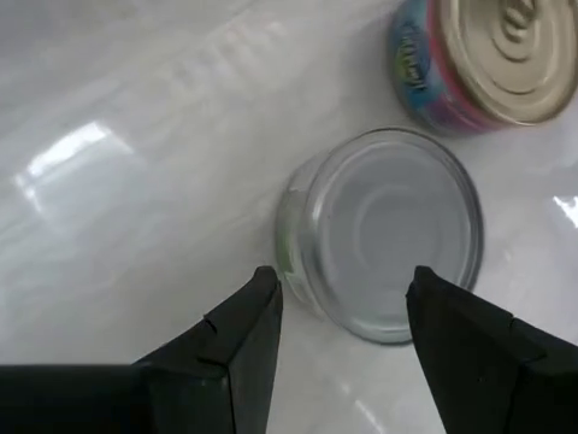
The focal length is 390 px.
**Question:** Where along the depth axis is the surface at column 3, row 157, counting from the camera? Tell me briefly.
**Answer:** 5.2 inches, roughly.

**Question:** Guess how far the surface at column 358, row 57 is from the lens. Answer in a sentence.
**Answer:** The camera is 7.2 inches from the surface at column 358, row 57.

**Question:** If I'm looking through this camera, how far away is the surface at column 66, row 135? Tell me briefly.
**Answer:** 5.5 inches from the camera.

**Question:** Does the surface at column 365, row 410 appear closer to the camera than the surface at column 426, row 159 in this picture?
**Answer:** nope

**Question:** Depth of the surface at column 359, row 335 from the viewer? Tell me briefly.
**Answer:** Maybe 5.6 inches.

